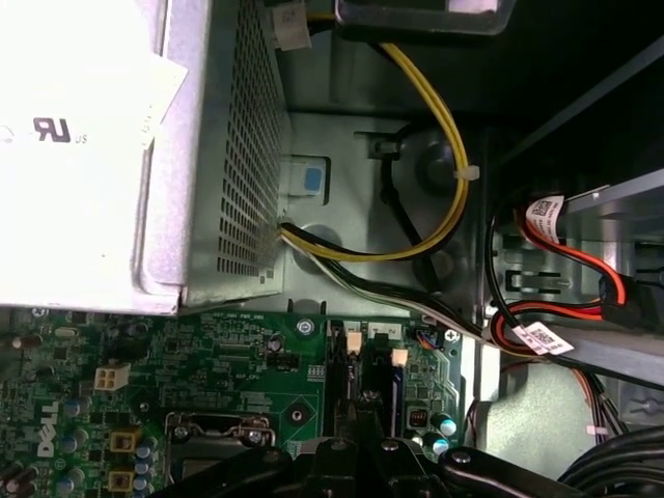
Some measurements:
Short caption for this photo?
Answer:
Inside an open desktop computer
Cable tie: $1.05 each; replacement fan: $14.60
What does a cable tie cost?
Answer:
$1.05
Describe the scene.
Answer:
The inside of a computer case is seen from above, with a metal power supply at the upper left and a green circuit board below it. Yellow, black, red and white cables run through the case. Dark gripper parts reach in from the bottom edge.
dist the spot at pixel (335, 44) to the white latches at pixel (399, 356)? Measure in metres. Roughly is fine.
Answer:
0.13 metres.
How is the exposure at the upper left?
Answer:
Overexposed, nearly white
